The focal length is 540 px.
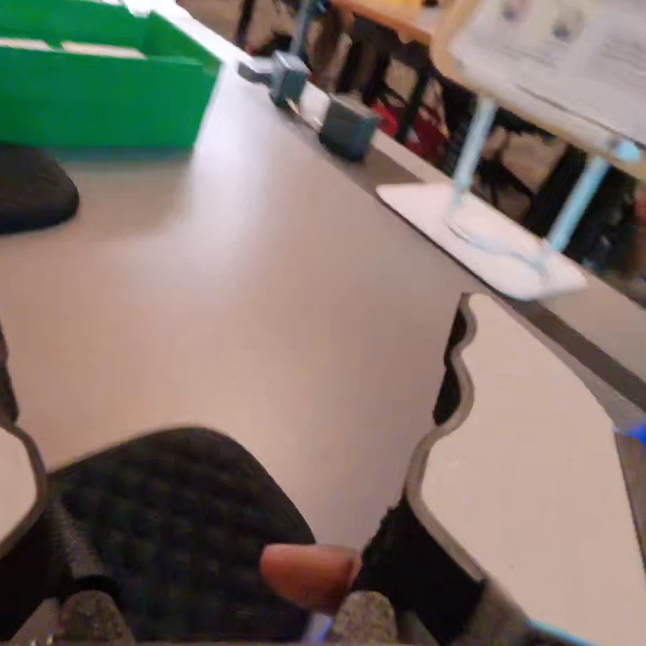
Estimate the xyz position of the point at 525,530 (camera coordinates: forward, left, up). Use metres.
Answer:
(0.075, -0.025, -0.027)

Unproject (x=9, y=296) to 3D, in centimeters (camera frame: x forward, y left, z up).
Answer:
(34.6, 22.2, 1.9)

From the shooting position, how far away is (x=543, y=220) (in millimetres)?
2259

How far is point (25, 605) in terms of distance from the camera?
66 mm

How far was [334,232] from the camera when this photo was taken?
0.59 m

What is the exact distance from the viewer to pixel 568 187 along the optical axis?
220.1 centimetres

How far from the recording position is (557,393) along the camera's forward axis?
0.328 ft

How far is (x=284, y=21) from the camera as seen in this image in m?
4.18

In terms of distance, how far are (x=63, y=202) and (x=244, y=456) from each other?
11.11 inches

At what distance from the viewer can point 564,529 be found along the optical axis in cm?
7.6

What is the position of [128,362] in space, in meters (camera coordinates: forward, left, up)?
(0.343, 0.132, -0.026)

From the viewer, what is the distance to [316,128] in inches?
32.22

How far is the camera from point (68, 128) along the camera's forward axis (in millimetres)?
521
